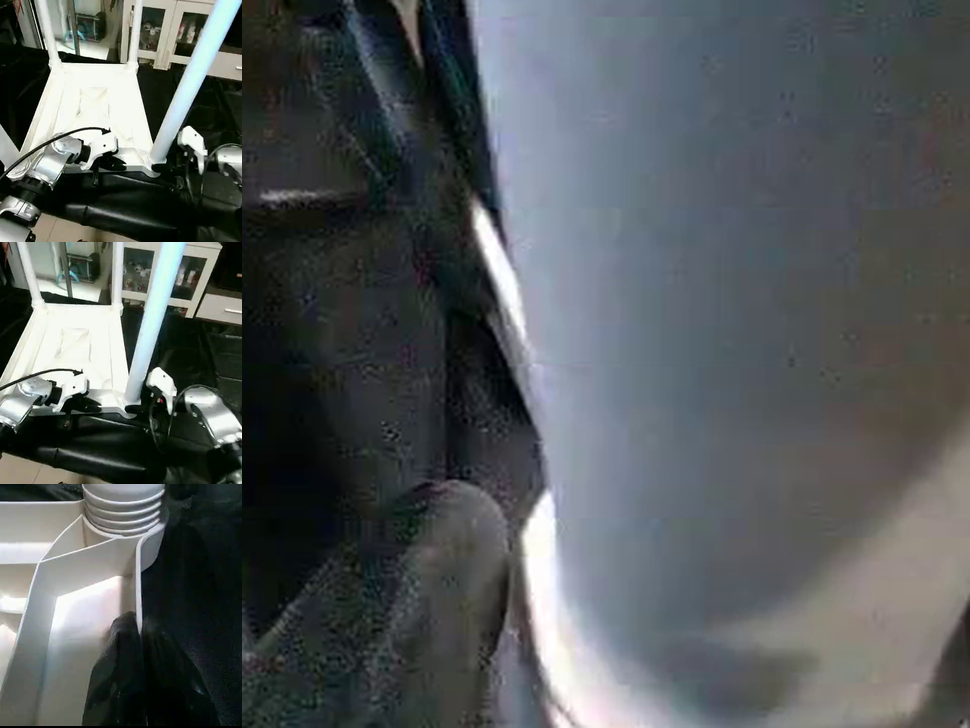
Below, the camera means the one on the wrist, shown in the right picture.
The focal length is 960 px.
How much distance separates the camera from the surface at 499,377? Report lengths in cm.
Somewhere near 19.8 cm.
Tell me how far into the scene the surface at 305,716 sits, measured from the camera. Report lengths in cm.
Estimated at 6.0 cm.
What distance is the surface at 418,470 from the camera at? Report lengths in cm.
Looks like 18.4 cm.
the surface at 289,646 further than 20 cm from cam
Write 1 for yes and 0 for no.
0
